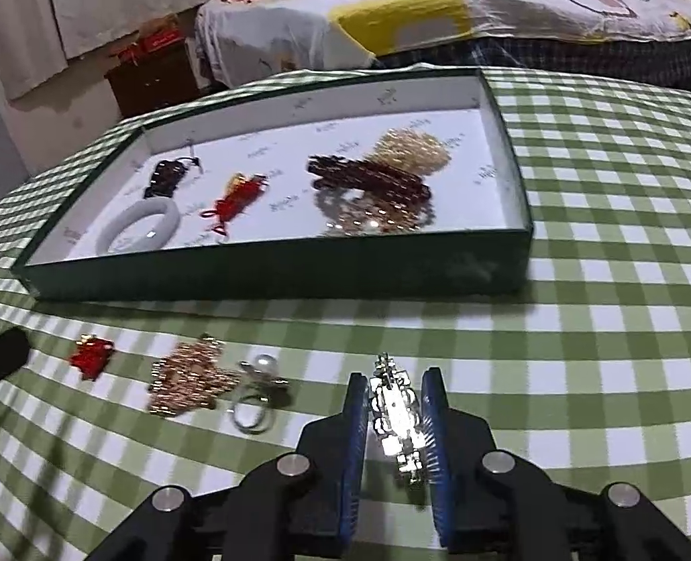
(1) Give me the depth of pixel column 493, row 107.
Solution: 22.3 cm
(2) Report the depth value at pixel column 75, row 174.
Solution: 42.6 cm
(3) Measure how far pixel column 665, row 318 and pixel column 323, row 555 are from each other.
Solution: 15.7 cm
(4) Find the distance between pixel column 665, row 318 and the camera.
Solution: 13.2 cm
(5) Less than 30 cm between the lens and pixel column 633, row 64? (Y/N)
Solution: N
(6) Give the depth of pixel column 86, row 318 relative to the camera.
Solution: 21.4 cm
